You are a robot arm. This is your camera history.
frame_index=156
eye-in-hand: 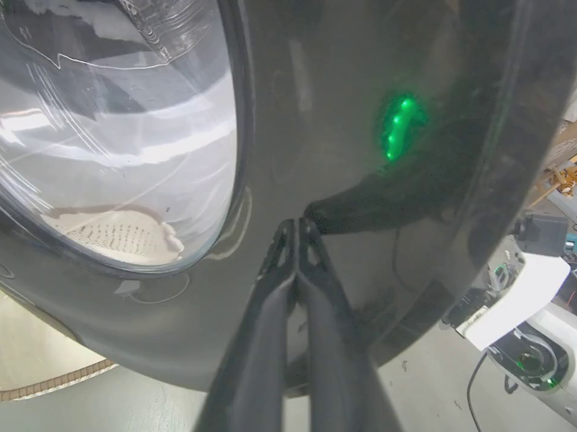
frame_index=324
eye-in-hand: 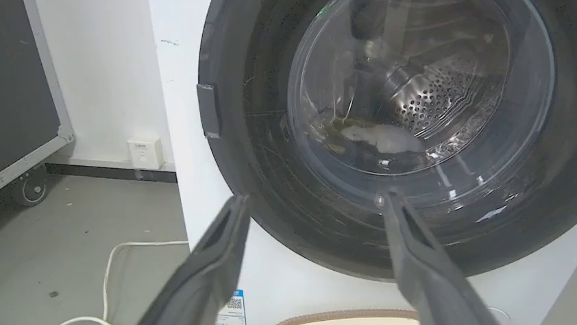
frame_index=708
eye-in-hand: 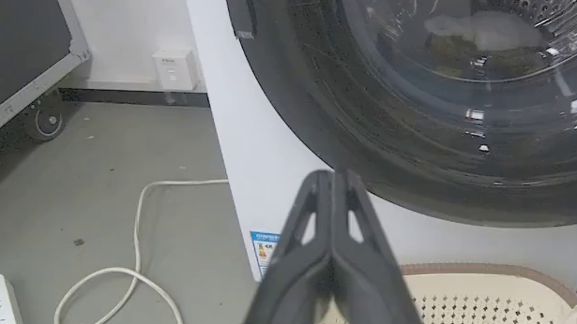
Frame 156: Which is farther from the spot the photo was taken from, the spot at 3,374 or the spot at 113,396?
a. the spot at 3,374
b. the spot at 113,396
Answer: b.
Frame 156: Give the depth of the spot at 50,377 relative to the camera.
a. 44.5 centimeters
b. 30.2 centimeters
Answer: a.
